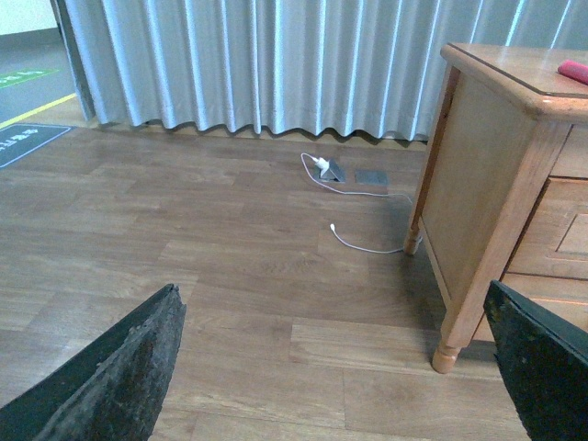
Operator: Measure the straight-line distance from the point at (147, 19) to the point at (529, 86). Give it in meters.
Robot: 1.50m
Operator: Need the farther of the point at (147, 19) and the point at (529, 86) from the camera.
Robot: the point at (147, 19)
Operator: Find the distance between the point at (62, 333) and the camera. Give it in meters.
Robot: 0.77m
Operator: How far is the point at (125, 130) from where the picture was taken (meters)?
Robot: 1.78m
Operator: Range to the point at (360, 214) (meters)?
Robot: 1.21m
